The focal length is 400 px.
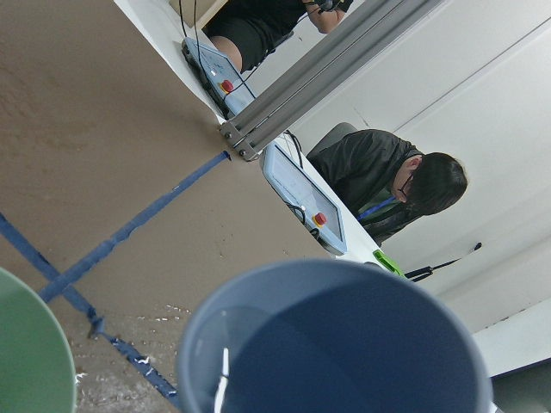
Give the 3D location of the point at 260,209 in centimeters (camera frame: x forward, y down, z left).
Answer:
(55.0, 0.6, 2.2)

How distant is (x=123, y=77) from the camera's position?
0.469 meters

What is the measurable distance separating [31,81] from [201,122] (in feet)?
0.808

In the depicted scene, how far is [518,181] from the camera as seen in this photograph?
2375mm

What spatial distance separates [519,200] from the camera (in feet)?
7.923

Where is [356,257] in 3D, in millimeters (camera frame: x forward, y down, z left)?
(1111, 147, -224)

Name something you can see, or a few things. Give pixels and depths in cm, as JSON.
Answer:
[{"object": "operator", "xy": [405, 184], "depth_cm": 142.9}]

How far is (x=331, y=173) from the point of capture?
4.943 feet

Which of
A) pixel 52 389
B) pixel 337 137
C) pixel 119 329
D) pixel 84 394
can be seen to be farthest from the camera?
pixel 337 137

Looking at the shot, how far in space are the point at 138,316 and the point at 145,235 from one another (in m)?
0.079

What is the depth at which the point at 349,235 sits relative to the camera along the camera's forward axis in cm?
118.3

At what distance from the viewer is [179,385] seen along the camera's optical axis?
14.0cm

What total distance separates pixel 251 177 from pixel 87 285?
1.135 ft

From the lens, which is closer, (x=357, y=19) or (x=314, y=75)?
(x=357, y=19)

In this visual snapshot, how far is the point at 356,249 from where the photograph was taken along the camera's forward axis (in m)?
1.163

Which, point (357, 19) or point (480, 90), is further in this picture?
point (480, 90)

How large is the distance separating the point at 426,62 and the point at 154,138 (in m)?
2.174

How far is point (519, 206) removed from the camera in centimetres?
242.7
